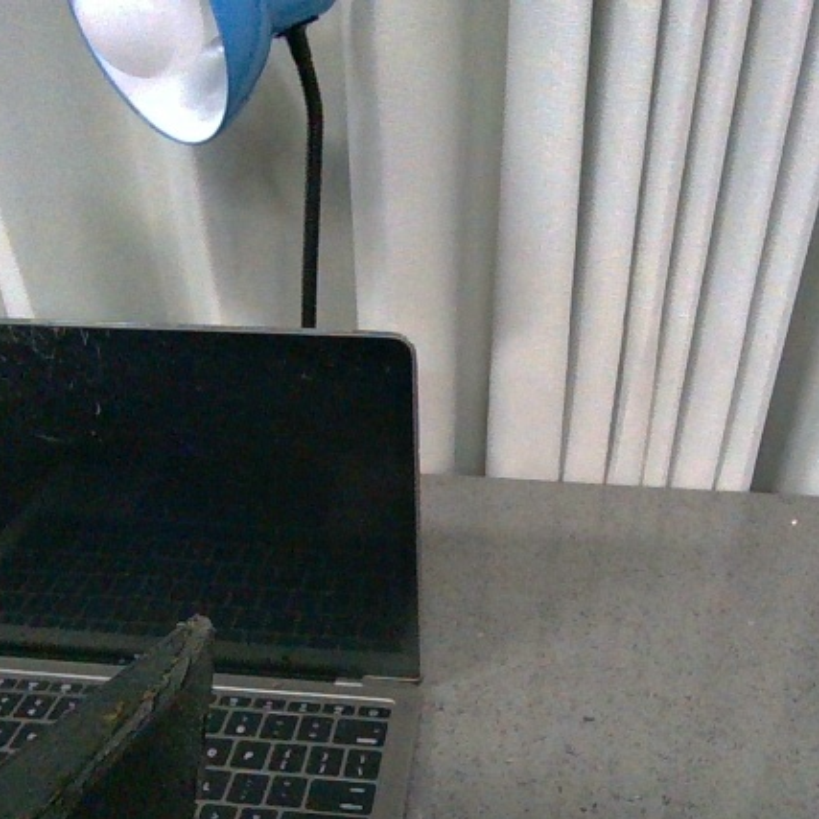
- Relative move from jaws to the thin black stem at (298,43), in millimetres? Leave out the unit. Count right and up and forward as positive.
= [-97, +64, +409]
